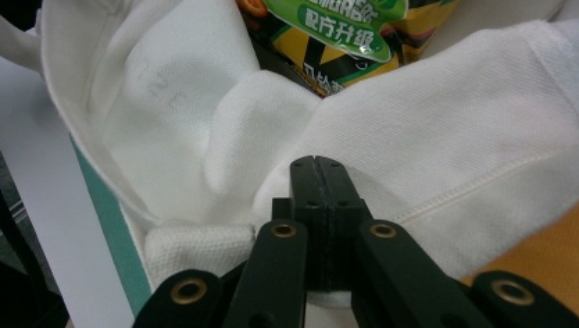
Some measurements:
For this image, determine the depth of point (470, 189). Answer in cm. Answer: The camera is 9.8 centimetres from point (470, 189).
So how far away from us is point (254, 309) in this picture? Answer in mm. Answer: Its depth is about 51 millimetres.
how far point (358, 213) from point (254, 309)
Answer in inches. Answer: Roughly 1.4 inches in a straight line.
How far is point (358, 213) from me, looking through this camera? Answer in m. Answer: Maybe 0.075 metres.
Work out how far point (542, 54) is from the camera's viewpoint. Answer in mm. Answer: Approximately 106 millimetres.
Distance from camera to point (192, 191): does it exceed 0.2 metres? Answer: no
